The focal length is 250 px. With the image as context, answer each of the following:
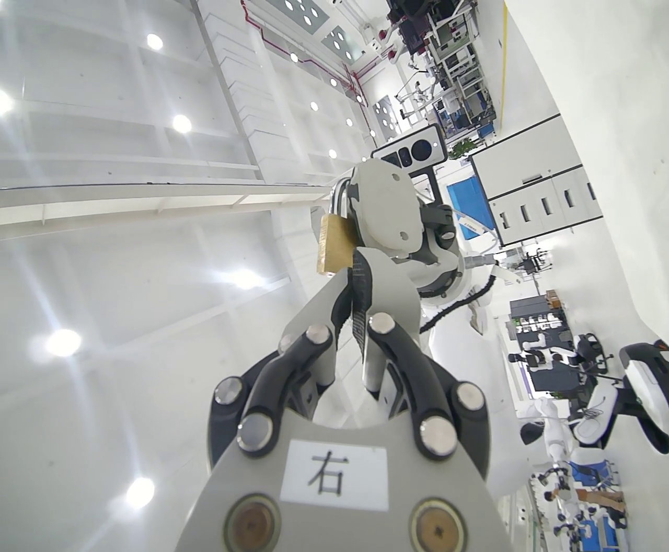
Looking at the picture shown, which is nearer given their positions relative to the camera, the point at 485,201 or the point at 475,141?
the point at 485,201

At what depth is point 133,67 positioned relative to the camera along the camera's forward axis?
376.4 centimetres

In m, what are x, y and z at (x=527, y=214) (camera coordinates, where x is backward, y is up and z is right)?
(-1.738, 0.320, 1.340)

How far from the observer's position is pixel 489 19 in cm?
295.5

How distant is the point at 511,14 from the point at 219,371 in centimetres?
454.8

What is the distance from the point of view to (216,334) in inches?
147.40

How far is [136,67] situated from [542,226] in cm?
604.5

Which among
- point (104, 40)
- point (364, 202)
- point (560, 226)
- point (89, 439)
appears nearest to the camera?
point (364, 202)

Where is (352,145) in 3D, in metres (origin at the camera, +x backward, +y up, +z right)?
(-6.453, 2.968, 0.353)

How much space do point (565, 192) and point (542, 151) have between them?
0.31 metres

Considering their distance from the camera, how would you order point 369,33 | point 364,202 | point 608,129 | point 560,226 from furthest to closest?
point 369,33 > point 560,226 > point 608,129 > point 364,202

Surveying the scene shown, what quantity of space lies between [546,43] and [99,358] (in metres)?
4.07

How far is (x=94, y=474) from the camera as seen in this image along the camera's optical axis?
220.7 centimetres

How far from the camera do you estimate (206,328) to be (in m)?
3.67

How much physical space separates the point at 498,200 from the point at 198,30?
6492 mm

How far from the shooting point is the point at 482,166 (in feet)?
5.85

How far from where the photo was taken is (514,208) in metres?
1.76

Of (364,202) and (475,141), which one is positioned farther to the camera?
(475,141)

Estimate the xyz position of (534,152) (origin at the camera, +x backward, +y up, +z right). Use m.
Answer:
(-1.619, 0.715, 1.316)

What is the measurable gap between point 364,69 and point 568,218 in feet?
21.81

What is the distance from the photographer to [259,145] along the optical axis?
15.724 feet

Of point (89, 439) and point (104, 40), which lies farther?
point (104, 40)

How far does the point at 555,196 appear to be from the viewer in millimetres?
1634
